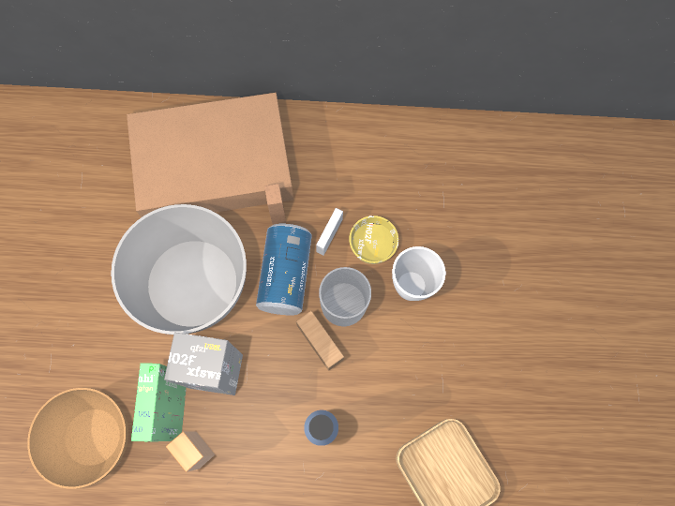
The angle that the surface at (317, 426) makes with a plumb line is 90 degrees.
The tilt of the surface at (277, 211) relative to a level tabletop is 90 degrees.
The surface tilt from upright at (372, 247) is 90 degrees.
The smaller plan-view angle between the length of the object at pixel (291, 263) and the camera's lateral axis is 84 degrees.
